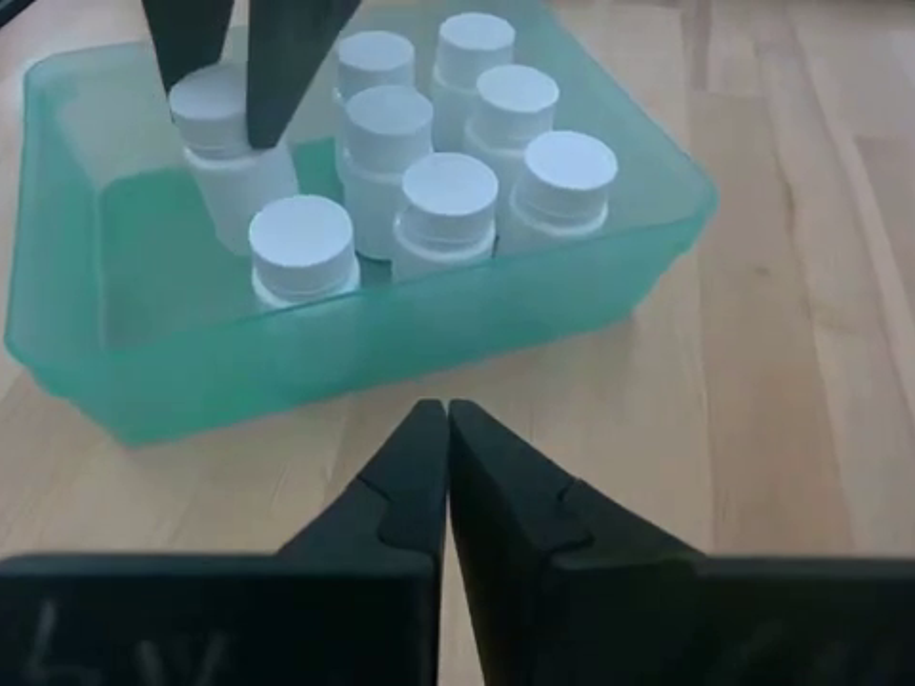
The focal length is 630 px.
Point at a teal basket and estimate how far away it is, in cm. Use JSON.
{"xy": [128, 284], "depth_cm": 29.0}
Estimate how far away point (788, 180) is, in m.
0.341
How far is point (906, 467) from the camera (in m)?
0.238
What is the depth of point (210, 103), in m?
0.225
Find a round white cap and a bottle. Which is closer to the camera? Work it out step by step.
Round white cap: pixel (475, 35), depth ~ 29.0 cm
Bottle: pixel (557, 212), depth ~ 23.7 cm
Depths: 23.7 < 29.0
Answer: bottle
